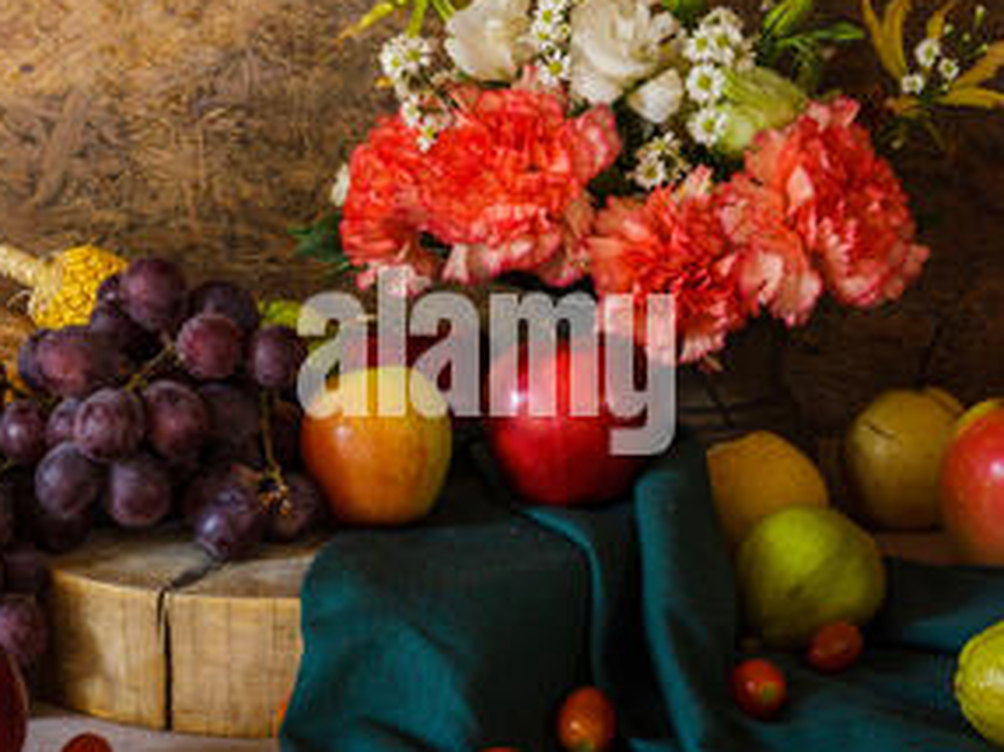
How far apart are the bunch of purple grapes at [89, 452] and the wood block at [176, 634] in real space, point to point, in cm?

7.4 cm

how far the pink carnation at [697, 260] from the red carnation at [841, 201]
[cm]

6.4 cm

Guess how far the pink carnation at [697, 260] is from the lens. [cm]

93.5 cm

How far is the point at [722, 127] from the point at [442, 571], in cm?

22.8 cm

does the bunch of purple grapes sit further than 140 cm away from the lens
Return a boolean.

False

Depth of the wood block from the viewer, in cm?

85.0 cm

